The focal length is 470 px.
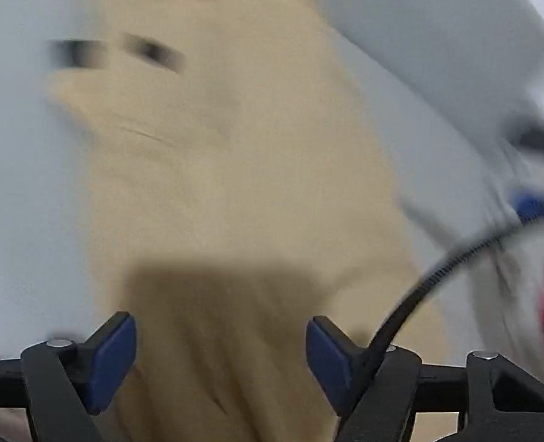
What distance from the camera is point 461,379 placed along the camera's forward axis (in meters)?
0.090

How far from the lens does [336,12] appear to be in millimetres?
622

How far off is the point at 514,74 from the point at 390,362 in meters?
0.770

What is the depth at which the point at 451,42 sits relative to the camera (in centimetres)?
65.9

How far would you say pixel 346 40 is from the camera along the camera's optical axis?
0.648 meters

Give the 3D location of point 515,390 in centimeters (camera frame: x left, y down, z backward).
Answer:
(-5.0, 3.4, -8.3)

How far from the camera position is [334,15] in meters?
0.624

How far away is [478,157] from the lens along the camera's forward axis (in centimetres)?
76.0

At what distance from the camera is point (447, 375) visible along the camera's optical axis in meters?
0.092

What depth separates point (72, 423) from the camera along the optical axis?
0.067 metres

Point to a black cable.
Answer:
(437, 277)

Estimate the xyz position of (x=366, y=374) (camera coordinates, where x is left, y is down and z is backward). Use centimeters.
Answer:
(-2.0, 3.1, -9.2)
